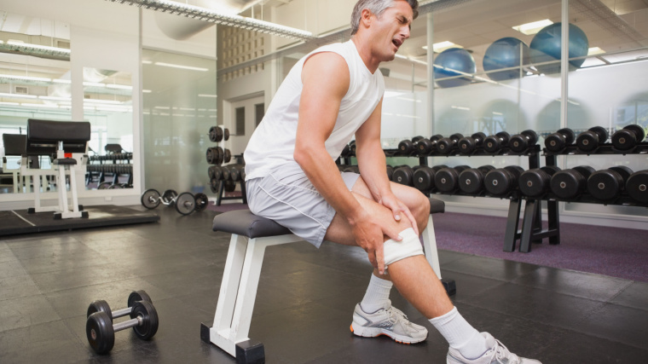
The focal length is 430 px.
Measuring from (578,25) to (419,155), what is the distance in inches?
79.1

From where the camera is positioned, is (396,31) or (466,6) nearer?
(396,31)

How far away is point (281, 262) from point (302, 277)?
38 cm

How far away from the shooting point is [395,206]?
1.15m

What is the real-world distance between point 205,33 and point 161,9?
1782 mm

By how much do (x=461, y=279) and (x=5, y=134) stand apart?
18.0 feet

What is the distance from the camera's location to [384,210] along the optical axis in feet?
3.53

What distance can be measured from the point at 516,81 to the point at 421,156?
144 centimetres

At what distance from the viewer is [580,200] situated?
8.98 feet

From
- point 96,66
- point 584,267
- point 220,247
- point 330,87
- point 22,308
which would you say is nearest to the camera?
point 330,87

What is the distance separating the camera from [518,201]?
2975 millimetres

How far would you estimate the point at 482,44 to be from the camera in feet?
16.2

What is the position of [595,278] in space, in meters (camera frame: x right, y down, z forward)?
(1.35, 0.48, 2.14)

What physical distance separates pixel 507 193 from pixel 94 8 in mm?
5605

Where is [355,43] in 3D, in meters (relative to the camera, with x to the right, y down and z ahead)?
(0.09, -0.38, 1.18)

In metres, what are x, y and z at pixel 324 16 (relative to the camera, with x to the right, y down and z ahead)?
(0.01, -2.39, 6.23)

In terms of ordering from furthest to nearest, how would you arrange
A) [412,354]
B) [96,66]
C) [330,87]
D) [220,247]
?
1. [96,66]
2. [220,247]
3. [412,354]
4. [330,87]

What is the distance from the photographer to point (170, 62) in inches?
249

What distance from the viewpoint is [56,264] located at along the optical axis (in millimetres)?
2500

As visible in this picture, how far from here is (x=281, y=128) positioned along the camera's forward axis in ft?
3.97

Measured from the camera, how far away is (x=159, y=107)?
621 cm

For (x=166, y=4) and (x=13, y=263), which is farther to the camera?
(x=166, y=4)

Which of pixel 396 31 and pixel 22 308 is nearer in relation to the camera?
pixel 396 31
